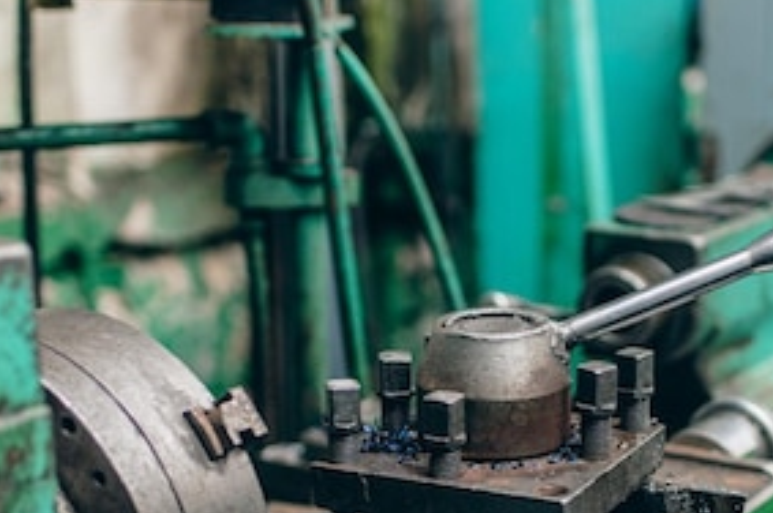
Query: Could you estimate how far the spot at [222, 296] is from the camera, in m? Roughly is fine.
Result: I'd estimate 2.7 m.
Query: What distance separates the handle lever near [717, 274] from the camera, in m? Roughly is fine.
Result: 1.5 m from the camera.
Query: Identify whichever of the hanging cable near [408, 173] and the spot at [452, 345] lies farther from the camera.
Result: Probably the hanging cable near [408, 173].
